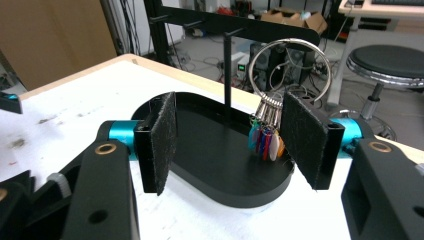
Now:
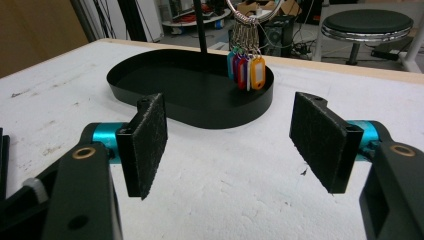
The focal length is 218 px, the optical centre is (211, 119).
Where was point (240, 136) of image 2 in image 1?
[255, 221]
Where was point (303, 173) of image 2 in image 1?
out of view
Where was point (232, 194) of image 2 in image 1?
out of view
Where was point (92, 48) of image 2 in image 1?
[117, 68]
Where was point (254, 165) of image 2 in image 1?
out of view
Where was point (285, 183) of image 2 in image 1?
out of view
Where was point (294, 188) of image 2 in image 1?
out of view
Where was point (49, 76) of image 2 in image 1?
[75, 100]
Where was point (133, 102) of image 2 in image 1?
hidden
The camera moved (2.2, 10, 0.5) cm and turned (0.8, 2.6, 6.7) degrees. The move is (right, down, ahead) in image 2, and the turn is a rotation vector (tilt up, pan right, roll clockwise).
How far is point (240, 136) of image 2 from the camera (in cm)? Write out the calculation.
Match in image 1: (255, 221)
Lens distortion: small
Corrected for the turn = (255, 221) rotated by (-0.8, -2.6, -6.7) degrees = (257, 219)
Disparity in y = 219 - 136 = 83 px
Pixels from centre = 219 - 119 = 100 px
Depth = (focal length · move down - pixels from centre · move ahead) / disparity = (218 · 10 - 100 · 0.5) / 83 = (2180 - 50) / 83 = 2130 / 83 = 25.7 cm
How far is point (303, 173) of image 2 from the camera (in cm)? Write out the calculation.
Match in image 1: out of view, so can't triangulate
Depth ≈ 20.7 cm
